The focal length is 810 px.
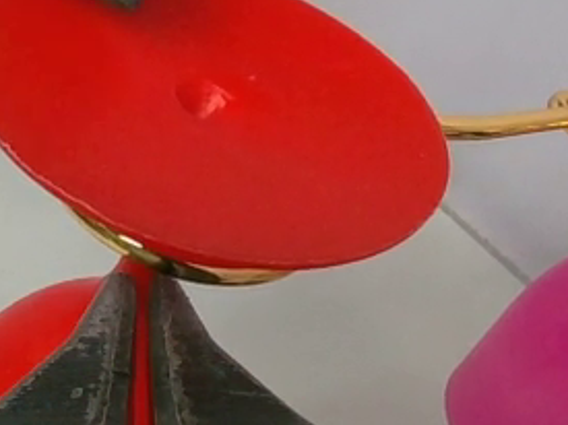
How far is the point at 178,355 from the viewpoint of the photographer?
10.2 centimetres

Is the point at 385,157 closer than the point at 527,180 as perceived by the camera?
Yes

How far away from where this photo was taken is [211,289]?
515mm

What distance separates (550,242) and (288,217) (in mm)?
583

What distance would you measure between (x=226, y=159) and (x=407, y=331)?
1.472 feet

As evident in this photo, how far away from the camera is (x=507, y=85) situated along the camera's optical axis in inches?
26.12

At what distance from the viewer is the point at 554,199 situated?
64.4cm

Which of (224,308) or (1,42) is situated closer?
(1,42)

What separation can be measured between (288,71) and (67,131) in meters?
0.04

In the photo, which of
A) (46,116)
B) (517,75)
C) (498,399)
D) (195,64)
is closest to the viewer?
(46,116)

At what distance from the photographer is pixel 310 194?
4.35 inches

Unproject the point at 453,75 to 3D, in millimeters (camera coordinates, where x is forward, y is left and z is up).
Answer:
(704, -139, 115)

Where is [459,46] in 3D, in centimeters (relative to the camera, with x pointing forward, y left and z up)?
(69.4, -14.2, 13.8)

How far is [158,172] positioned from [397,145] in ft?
0.12

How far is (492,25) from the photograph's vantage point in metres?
0.67

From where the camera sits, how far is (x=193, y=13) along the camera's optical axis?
0.14m

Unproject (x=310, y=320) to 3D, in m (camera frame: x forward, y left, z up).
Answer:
(0.522, -0.015, -0.068)

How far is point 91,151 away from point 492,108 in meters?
0.61

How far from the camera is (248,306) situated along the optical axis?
513 millimetres

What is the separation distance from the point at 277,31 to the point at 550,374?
0.603ft

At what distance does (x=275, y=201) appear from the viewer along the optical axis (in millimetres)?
107

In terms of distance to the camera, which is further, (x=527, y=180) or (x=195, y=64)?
(x=527, y=180)

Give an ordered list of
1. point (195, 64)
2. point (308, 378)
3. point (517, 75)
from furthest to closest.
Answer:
point (517, 75) > point (308, 378) > point (195, 64)
